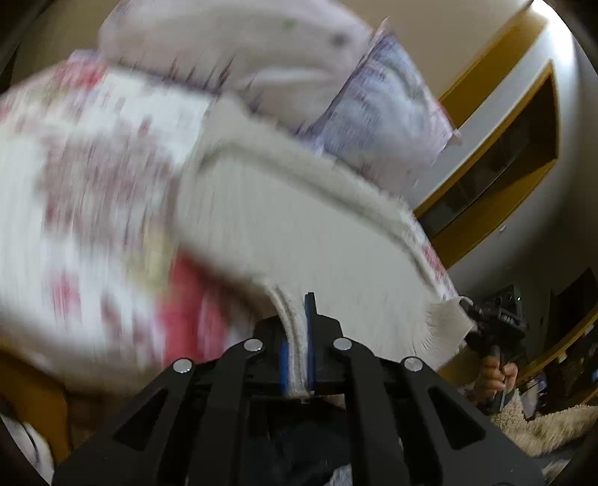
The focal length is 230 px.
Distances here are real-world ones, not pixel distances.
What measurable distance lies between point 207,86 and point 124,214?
0.25 m

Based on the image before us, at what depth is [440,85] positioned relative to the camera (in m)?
0.47

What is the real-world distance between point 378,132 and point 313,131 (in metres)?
0.13

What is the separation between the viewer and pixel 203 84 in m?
0.24

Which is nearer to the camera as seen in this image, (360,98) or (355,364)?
(355,364)

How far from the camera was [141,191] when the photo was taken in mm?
120

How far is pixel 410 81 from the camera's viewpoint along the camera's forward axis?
32.8 cm

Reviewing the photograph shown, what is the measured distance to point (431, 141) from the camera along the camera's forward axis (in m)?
0.41

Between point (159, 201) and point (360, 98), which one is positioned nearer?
point (159, 201)

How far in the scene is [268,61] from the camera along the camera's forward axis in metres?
0.23

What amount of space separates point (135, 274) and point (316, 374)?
3.74 inches

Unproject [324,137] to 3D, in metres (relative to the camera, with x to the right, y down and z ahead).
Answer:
(0.046, -0.207, 0.389)

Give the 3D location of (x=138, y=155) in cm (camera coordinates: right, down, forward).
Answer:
(-12.5, -7.3, 13.5)

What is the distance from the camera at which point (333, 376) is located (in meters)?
0.07

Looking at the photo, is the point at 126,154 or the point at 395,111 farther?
the point at 395,111

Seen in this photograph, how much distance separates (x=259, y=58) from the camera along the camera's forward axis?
0.23 meters

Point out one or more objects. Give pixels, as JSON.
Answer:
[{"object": "beige cable-knit sweater", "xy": [299, 232]}, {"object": "floral bedspread", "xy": [93, 209]}]

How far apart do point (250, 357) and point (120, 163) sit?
156 millimetres
